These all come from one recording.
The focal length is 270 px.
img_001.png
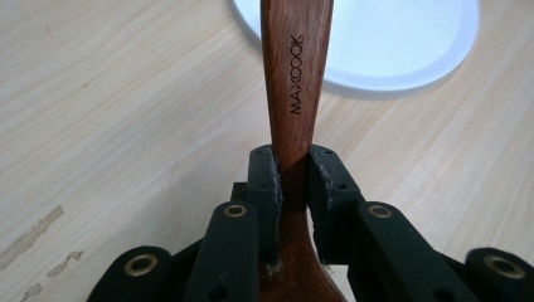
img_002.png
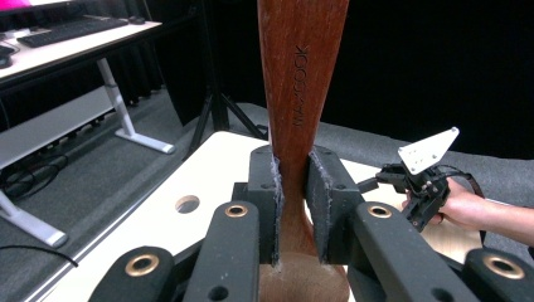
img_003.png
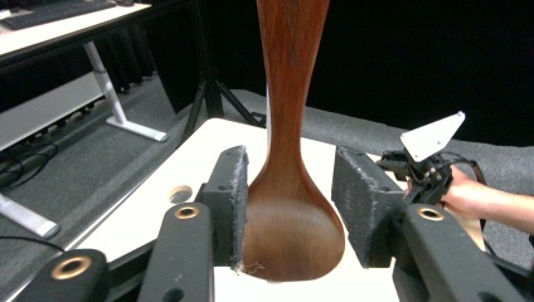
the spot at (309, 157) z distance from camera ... 59.8 cm
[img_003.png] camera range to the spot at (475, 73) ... 112.8 cm
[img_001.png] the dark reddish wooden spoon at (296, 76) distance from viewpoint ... 8.1 cm
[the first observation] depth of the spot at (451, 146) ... 19.2 cm
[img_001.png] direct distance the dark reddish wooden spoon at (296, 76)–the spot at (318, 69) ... 0.7 cm
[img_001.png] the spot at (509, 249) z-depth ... 17.4 cm
